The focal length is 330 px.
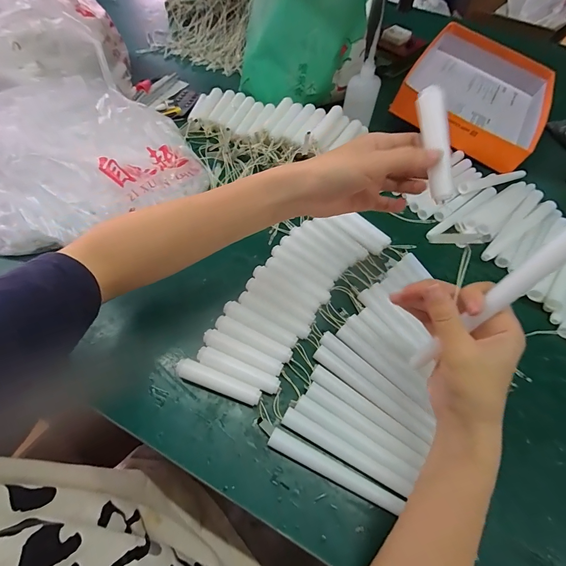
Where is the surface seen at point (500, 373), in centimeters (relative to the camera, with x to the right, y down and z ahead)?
(14.4, 6.0, 21.8)

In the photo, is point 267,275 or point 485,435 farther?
point 267,275

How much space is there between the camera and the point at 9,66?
51.0 cm

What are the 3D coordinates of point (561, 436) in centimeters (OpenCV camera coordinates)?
(27.5, 15.1, 32.4)

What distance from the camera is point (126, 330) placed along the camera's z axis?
38.6cm

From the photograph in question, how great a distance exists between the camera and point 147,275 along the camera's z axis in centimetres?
32.3

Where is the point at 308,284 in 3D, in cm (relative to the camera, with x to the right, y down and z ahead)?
(3.1, 0.2, 39.8)

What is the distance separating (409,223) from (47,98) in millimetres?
529

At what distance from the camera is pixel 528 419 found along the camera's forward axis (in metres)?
0.331

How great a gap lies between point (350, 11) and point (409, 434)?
0.541 metres

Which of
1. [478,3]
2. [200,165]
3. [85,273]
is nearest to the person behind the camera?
[85,273]

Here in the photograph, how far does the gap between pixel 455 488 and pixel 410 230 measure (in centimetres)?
32.8

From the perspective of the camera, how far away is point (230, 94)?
1.934 ft

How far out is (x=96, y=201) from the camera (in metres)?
0.434

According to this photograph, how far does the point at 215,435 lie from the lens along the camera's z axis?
0.318 m

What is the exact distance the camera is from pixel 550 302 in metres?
0.384

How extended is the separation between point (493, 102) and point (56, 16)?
0.711 m

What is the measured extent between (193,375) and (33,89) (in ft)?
1.450

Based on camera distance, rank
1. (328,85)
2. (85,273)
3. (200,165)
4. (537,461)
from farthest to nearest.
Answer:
(328,85)
(200,165)
(537,461)
(85,273)

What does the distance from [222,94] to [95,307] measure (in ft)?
1.567

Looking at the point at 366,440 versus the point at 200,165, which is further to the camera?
the point at 200,165

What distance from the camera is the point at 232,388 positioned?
0.329 meters

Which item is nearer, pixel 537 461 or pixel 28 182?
pixel 537 461
